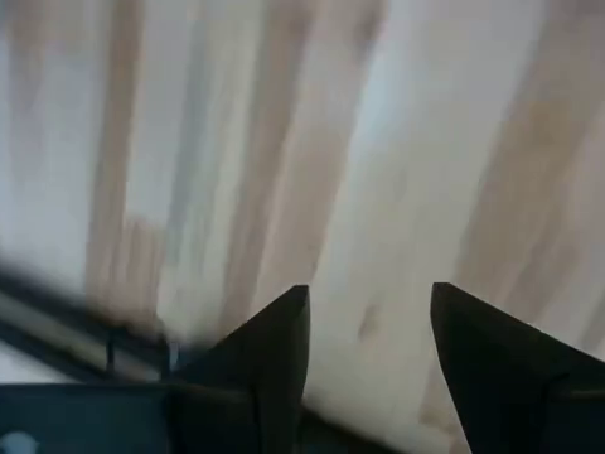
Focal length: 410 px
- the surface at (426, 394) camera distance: 29 cm
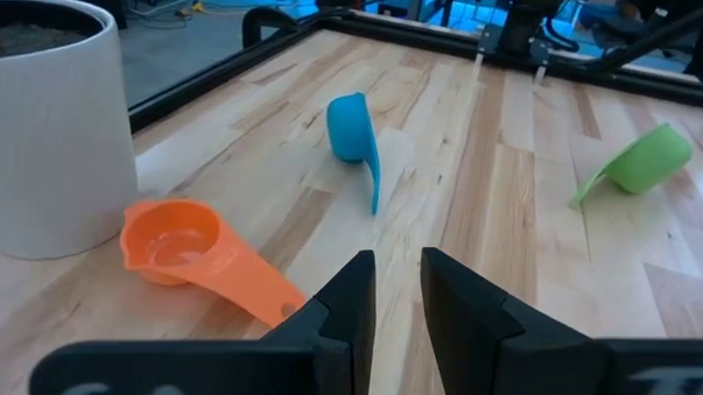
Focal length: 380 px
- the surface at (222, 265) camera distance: 24 cm
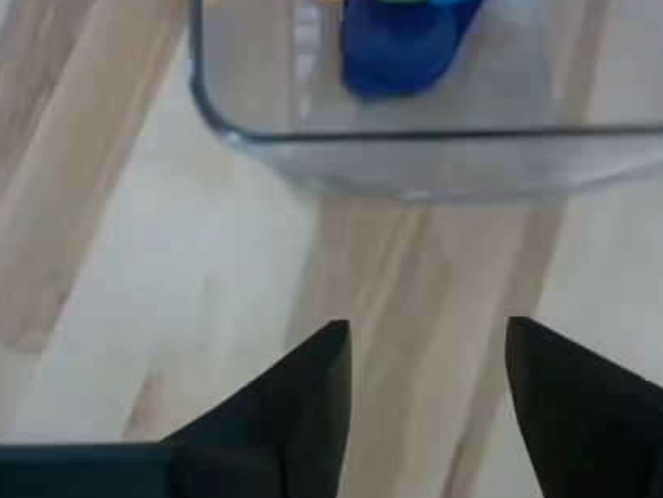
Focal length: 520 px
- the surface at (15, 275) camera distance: 23 cm
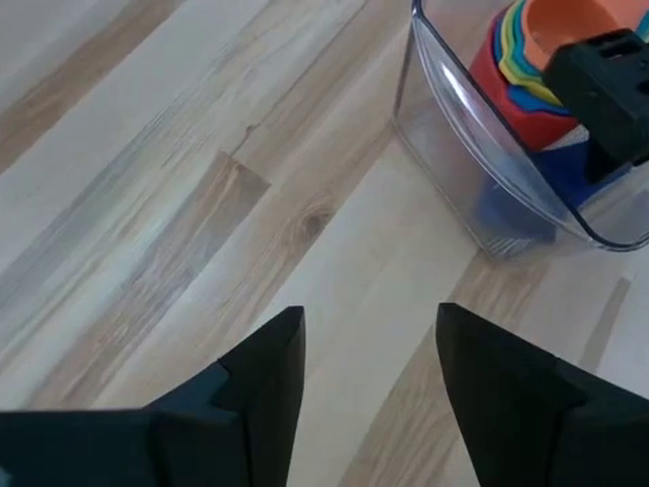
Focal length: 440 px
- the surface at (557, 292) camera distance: 28 cm
